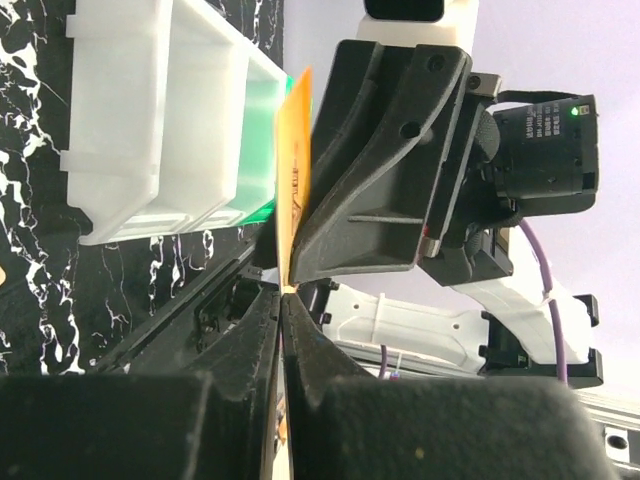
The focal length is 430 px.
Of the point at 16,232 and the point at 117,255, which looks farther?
the point at 117,255

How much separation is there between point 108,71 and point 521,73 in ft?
2.000

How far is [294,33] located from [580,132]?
59.9 cm

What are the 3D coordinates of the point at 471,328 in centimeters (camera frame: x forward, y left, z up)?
(52.0, -17.7, -10.4)

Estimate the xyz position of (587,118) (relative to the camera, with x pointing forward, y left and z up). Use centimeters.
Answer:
(24.0, -14.2, 6.5)

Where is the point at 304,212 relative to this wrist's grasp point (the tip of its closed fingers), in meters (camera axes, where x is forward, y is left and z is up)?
(0.020, -0.008, 0.030)

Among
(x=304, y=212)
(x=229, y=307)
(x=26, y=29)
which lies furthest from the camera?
(x=229, y=307)

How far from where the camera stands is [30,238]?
274mm

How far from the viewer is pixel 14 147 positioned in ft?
0.834

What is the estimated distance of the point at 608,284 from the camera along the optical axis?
27.88 inches

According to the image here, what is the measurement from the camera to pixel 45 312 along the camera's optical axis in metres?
0.295

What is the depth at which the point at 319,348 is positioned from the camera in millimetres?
91

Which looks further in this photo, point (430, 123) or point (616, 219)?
point (616, 219)

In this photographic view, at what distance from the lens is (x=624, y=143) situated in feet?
2.149

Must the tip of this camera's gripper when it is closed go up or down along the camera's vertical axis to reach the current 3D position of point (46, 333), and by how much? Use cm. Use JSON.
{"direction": "down", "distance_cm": 4.9}

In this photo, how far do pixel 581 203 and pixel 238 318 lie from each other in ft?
1.490

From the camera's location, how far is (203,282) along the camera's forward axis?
0.531 metres

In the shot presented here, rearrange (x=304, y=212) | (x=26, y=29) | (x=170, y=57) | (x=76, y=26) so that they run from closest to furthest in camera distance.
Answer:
1. (x=304, y=212)
2. (x=26, y=29)
3. (x=76, y=26)
4. (x=170, y=57)

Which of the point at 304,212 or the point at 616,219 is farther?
the point at 616,219

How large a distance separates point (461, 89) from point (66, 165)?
0.831ft

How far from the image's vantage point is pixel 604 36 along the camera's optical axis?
24.86 inches

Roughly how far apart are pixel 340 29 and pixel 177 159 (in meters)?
0.462

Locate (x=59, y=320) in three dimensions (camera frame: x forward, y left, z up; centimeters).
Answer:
(30.8, 19.6, -6.1)

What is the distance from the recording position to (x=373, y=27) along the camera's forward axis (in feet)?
0.646

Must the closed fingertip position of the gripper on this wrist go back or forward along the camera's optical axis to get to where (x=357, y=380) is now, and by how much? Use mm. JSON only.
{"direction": "back", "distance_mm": 115}

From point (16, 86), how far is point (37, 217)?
84 millimetres

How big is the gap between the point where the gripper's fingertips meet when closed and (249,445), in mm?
96
